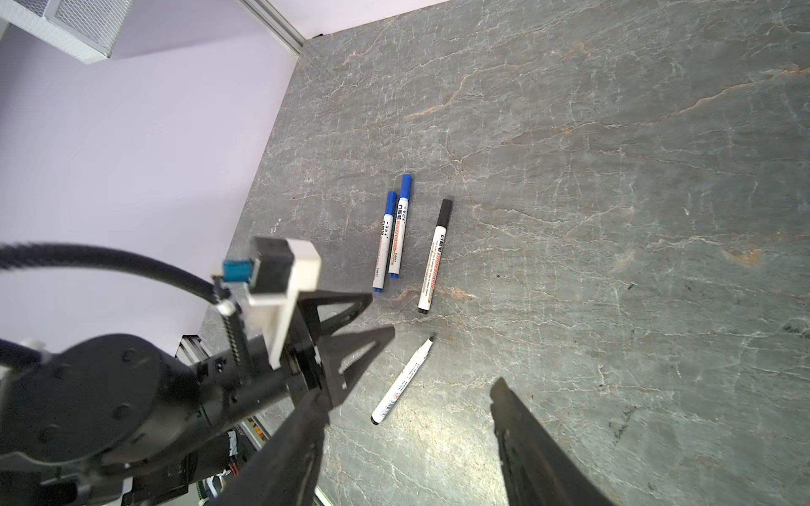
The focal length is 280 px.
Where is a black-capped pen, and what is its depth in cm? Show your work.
Location: (435, 256)
Edge pixels: (422, 313), (448, 198)
Span in pixels = sqrt((448 - 422)^2 + (313 - 198)^2) = 118 px
Physical span: about 13.8 cm
Depth = focal length * physical span / span in pixels = 280 * 13.8 / 118 = 32.7 cm
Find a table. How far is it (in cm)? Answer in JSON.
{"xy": [614, 175], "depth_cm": 27.9}
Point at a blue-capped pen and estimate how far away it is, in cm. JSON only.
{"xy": [384, 240], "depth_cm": 40.0}
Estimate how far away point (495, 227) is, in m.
0.331
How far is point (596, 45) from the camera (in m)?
0.316
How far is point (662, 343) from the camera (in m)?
0.234
